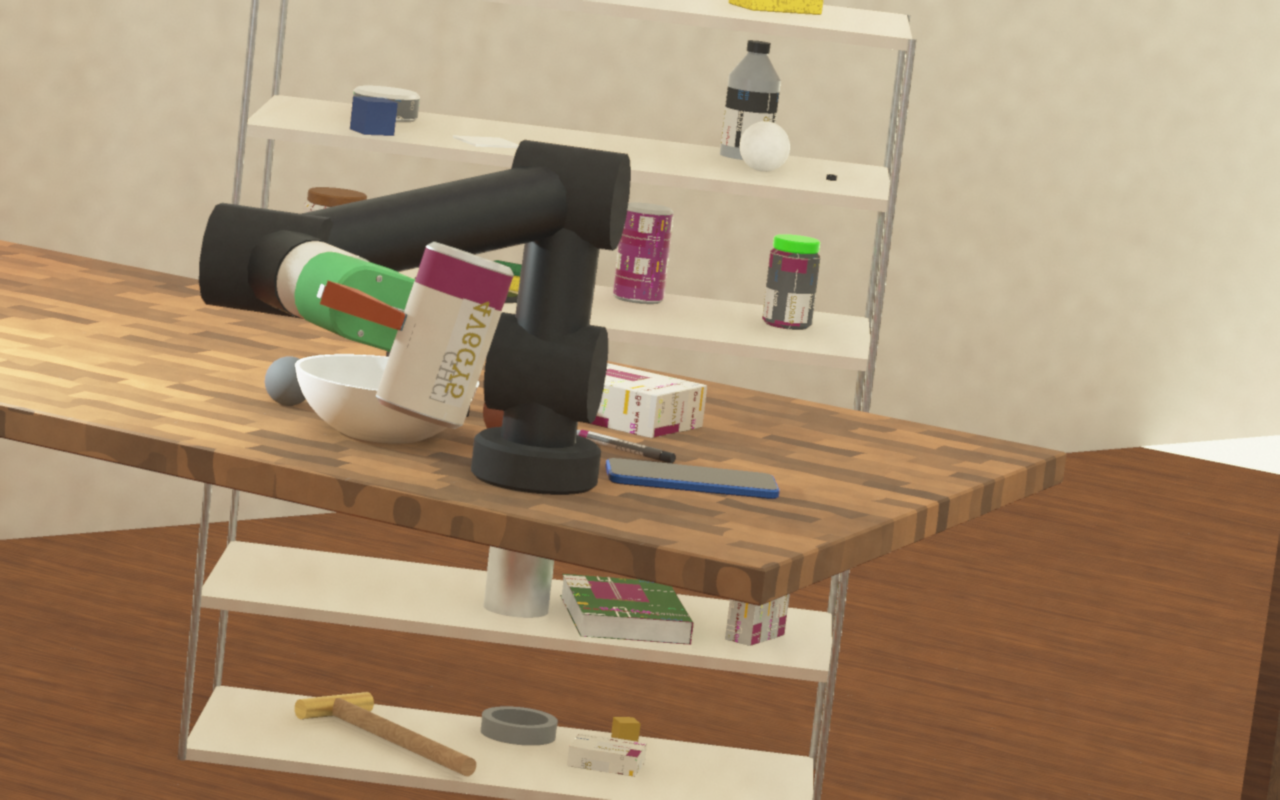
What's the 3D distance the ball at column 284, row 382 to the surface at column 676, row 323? Between the ball at column 284, row 382 and the surface at column 676, row 323, the distance is 1.70 metres.
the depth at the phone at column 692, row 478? The phone at column 692, row 478 is at a depth of 3.52 metres.
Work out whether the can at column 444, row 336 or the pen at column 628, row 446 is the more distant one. Looking at the can at column 444, row 336 and the pen at column 628, row 446, the one further back is the pen.
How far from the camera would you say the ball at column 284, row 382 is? The ball at column 284, row 382 appears at a camera distance of 3.65 metres.
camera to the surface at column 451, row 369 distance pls The surface at column 451, row 369 lies at roughly 3.01 metres from the camera.
